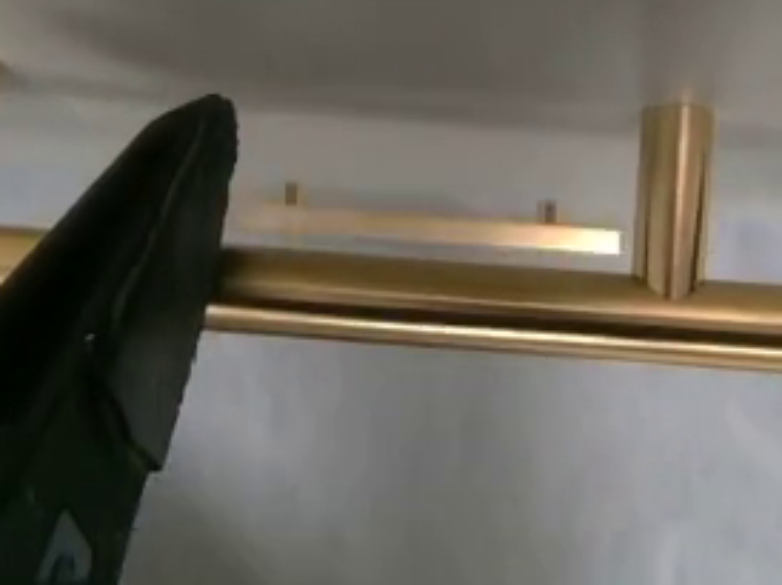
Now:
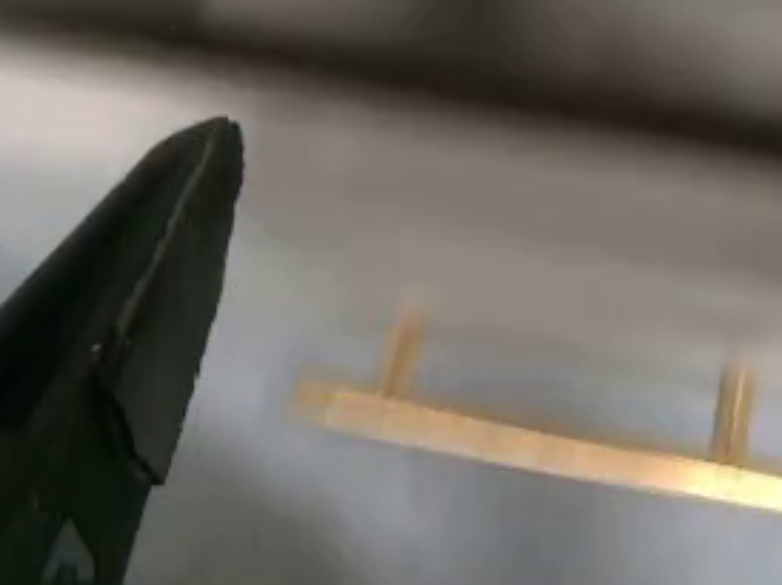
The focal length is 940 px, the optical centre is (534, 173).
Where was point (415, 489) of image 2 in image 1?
[275, 408]
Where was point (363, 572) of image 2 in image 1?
[223, 513]
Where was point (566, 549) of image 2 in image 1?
[469, 456]
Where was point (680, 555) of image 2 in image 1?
[606, 446]
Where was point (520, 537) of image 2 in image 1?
[412, 449]
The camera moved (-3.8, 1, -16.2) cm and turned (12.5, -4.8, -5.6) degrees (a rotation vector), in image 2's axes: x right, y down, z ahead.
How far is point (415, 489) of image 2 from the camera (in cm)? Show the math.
In image 1: (275, 408)
Lens distortion: small
Without the rotation = (275, 408) rotated by (-12.5, 4.8, 5.6) degrees = (308, 609)
Shift in y = 609 - 489 = 120 px
Pixels from centre = 609 - 173 = 436 px
Depth = (focal length * move down - pixels from centre * move ahead) / shift = (940 * 1 - 436 * (-16.2)) / 120 = (940 - (-7063.2)) / 120 = 8003.2 / 120 = 66.7 cm
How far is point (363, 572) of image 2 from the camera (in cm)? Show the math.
In image 1: (223, 513)
Lens distortion: small
Without the rotation = (223, 513) rotated by (-12.5, 4.8, 5.6) degrees = (236, 723)
Shift in y = 723 - 572 = 151 px
Pixels from centre = 723 - 173 = 550 px
Depth = (focal length * move down - pixels from centre * move ahead) / shift = (940 * 1 - 550 * (-16.2)) / 151 = (940 - (-8910)) / 151 = 9850 / 151 = 65.2 cm
